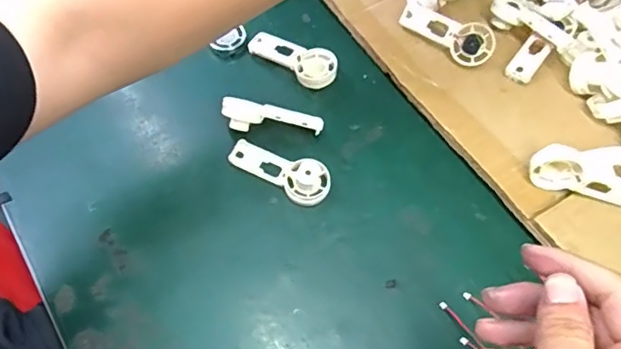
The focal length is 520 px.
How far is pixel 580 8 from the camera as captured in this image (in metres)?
0.542

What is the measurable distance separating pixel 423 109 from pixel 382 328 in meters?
0.210

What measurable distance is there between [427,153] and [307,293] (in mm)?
173

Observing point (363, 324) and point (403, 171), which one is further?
point (403, 171)

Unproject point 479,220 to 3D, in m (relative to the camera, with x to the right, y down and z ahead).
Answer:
(0.145, 0.040, 0.464)

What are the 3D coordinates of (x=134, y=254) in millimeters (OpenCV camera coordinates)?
(-149, 67, 429)

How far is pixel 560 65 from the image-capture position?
0.531m

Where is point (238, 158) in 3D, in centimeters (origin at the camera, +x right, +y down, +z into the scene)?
(-6.6, -1.4, 47.3)

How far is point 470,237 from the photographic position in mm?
456

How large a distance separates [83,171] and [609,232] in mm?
453

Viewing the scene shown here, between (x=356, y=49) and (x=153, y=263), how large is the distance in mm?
292

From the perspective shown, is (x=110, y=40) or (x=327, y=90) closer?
(x=110, y=40)

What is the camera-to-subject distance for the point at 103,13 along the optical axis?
1.013 feet

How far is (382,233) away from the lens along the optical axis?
0.457m

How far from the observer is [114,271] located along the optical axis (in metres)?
0.419

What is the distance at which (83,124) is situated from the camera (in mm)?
471

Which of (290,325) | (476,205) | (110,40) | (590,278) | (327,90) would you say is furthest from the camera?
(327,90)

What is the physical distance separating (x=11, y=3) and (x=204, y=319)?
26.1 cm

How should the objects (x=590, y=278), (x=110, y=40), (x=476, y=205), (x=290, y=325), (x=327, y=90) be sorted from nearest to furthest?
(x=590, y=278) < (x=110, y=40) < (x=290, y=325) < (x=476, y=205) < (x=327, y=90)

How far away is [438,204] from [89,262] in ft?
1.003

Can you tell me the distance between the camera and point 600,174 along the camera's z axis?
450mm

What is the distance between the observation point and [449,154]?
19.34 inches

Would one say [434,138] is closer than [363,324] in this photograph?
No
